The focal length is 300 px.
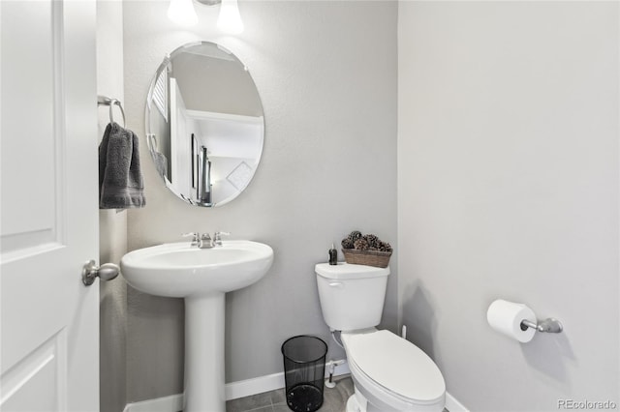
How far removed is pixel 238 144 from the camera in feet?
5.25

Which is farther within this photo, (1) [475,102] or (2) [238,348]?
(2) [238,348]

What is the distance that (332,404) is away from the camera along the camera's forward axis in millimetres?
1574

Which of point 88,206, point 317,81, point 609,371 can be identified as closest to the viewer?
point 88,206

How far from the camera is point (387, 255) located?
160 centimetres

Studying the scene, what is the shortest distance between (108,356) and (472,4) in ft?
6.96

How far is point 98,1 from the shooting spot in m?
1.10

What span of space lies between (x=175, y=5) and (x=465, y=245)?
1.78 m

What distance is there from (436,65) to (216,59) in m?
1.15

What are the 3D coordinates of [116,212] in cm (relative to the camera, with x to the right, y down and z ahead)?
(-80, 3, 125)

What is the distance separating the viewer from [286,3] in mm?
1669

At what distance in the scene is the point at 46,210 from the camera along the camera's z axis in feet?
1.86

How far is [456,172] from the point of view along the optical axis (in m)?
1.48

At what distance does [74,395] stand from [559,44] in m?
1.73

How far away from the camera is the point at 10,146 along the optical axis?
470mm

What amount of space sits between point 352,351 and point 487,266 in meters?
0.71

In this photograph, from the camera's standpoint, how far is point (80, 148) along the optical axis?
68 cm

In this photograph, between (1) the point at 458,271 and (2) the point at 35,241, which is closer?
(2) the point at 35,241

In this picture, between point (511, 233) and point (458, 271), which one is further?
point (458, 271)

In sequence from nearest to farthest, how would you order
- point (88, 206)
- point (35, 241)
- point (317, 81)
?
point (35, 241) → point (88, 206) → point (317, 81)

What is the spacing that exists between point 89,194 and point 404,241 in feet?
5.30

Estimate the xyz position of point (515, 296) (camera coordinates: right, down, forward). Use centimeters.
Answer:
(82, 36, 121)

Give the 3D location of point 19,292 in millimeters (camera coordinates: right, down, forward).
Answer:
(-466, 139, 488)
